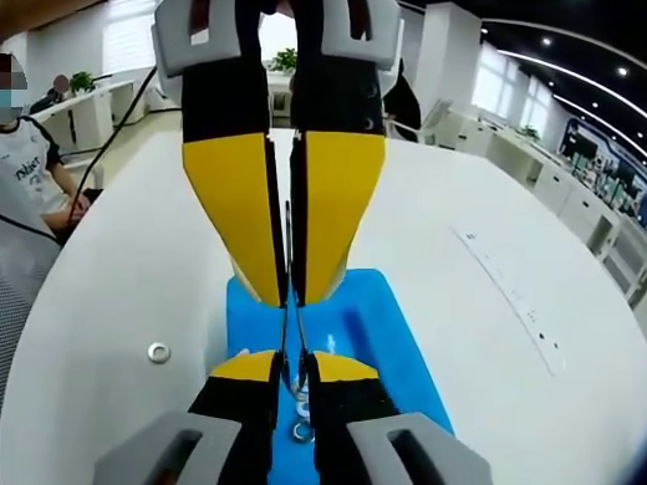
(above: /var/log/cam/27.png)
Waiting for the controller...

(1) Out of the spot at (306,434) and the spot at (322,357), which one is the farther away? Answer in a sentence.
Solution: Of the spot at (306,434) and the spot at (322,357), the more distant from the viewpoint is the spot at (306,434).
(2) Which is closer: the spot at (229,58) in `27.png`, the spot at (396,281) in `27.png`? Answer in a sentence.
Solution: Comparing the spot at (229,58) in `27.png` and the spot at (396,281) in `27.png`, the smaller distance from the camera belongs to the spot at (229,58) in `27.png`.
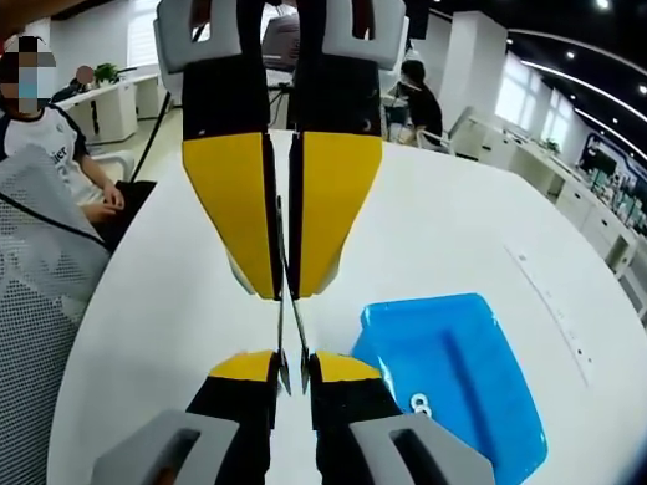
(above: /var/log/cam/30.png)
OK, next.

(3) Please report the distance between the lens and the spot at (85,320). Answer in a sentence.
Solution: In this image, the depth of the spot at (85,320) is roughly 15.8 centimetres.
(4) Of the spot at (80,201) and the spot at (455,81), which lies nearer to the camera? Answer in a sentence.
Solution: Of the spot at (80,201) and the spot at (455,81), the camera is closer to the spot at (80,201).
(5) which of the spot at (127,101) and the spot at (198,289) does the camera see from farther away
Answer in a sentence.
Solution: Measured from the camera, the farther of the spot at (127,101) and the spot at (198,289) is the spot at (127,101).
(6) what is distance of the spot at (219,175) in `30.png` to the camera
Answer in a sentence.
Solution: The spot at (219,175) in `30.png` appears at a camera distance of 6.0 centimetres.
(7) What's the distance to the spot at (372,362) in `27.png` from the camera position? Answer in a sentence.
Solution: Seen from the camera, the spot at (372,362) in `27.png` lies at a depth of 19.6 centimetres.
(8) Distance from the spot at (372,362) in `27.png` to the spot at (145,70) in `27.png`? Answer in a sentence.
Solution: The distance separating the spot at (145,70) in `27.png` and the spot at (372,362) in `27.png` is roughly 488.8 centimetres.
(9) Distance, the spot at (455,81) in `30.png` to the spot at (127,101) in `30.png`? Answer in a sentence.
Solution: The real-world distance between the spot at (455,81) in `30.png` and the spot at (127,101) in `30.png` is approximately 472.4 centimetres.
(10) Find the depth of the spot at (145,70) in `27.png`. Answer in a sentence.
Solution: The distance between the lens and the spot at (145,70) in `27.png` is 286.2 centimetres.
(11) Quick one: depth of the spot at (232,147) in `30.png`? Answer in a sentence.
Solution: The camera's distance to the spot at (232,147) in `30.png` comes out to 5.8 centimetres.
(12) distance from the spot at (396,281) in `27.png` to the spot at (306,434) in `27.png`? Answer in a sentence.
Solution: The distance from the spot at (396,281) in `27.png` to the spot at (306,434) in `27.png` is 18.6 centimetres.
